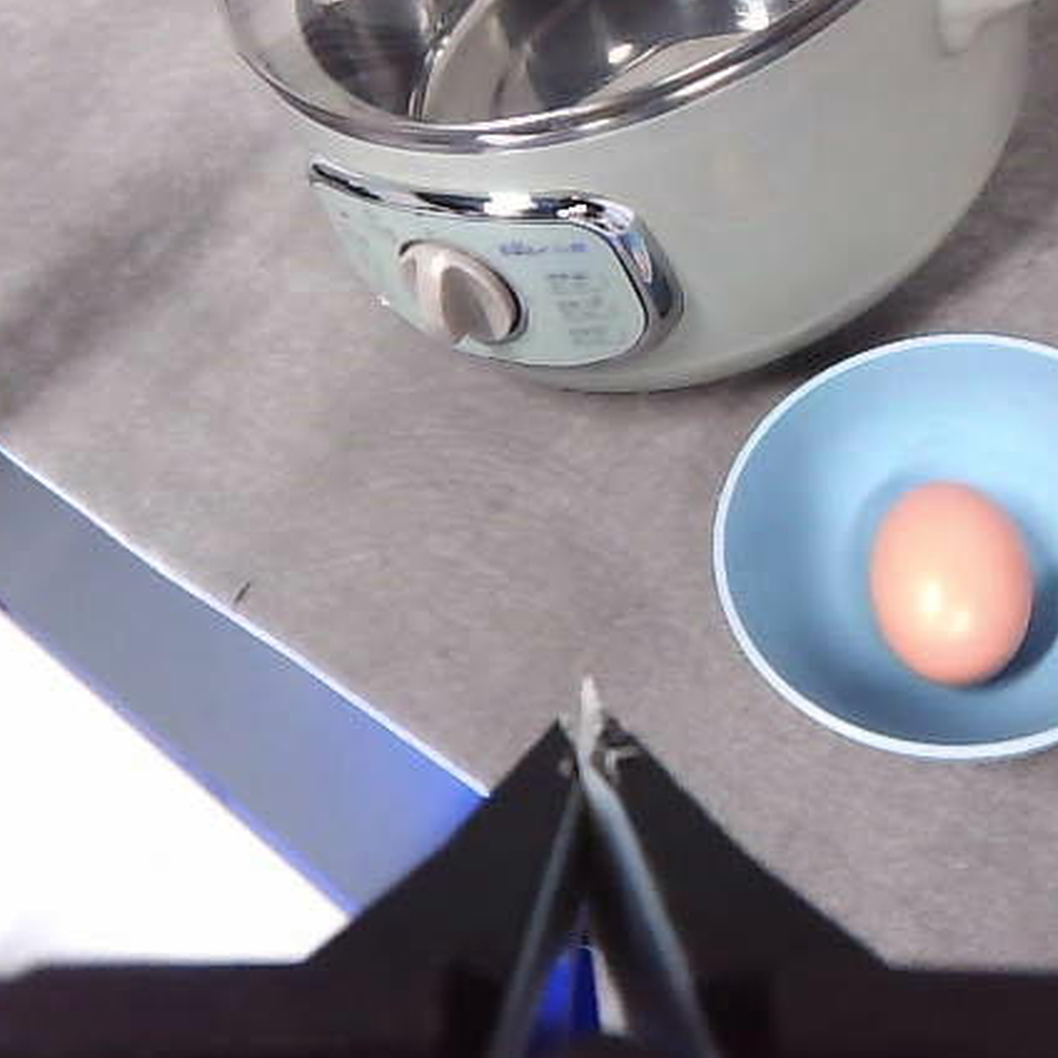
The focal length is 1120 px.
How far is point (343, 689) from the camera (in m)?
0.39
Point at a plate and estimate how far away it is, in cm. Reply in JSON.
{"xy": [819, 607], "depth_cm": 33.4}
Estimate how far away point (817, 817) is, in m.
0.32
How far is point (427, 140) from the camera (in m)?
0.31
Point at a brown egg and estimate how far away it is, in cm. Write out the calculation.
Pixel: (954, 580)
Endpoints: (951, 482), (951, 684)
Apparent size = 684 - 482 = 202 px
Physical size ≈ 5.7 cm
Distance = focal length × physical size / apparent size = 1120 × 5.7 / 202 = 31.6 cm
